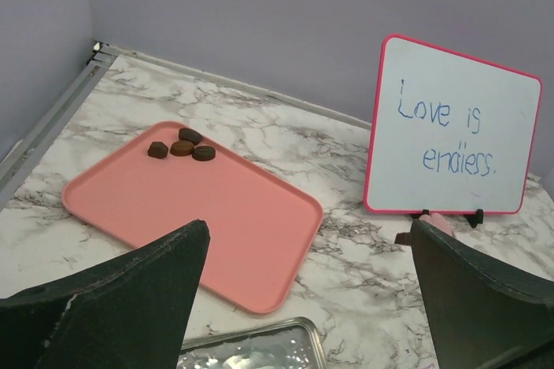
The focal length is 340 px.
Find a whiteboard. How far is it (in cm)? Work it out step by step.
Pixel: (455, 112)
Opposite edges: (441, 212), (463, 55)
Span in pixels = √((463 − 441)² + (212 − 55)²) = 159 px
True span ≈ 29.4 cm
Distance = focal length × true span ÷ span in pixels = 340 × 29.4 ÷ 159 = 62.9 cm
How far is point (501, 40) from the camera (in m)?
0.708
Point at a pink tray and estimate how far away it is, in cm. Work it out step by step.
Pixel: (137, 195)
Opposite edges: (106, 157), (300, 265)
Span in pixels = √((300 − 106)² + (265 − 157)²) = 222 px
True span ≈ 31.0 cm
Distance = focal length × true span ÷ span in pixels = 340 × 31.0 ÷ 222 = 47.5 cm
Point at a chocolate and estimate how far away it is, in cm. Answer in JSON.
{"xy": [158, 149], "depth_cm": 50.1}
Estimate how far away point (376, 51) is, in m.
0.709
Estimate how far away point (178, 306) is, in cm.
11.7
